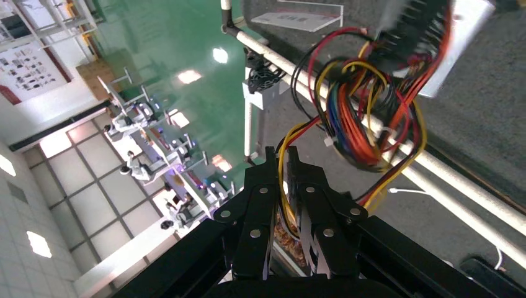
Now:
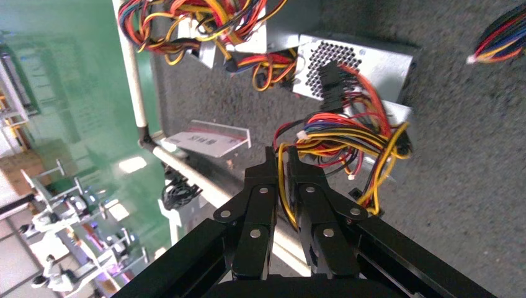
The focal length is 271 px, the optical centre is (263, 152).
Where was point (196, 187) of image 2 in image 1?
[279, 71]
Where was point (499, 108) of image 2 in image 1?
out of view
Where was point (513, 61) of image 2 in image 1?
out of view
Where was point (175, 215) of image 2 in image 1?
[258, 99]
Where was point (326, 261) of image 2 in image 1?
on the gripper
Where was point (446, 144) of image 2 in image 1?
out of view
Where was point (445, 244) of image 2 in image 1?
out of view
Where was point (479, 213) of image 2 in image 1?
out of view
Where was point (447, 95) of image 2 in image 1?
out of view
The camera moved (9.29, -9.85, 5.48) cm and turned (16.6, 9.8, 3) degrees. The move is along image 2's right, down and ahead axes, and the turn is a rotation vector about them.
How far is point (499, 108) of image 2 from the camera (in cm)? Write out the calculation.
Match in image 1: out of view, so can't triangulate
Estimated depth ≈ 33.8 cm
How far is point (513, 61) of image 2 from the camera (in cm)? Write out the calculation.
Match in image 1: out of view, so can't triangulate
Estimated depth ≈ 31.1 cm
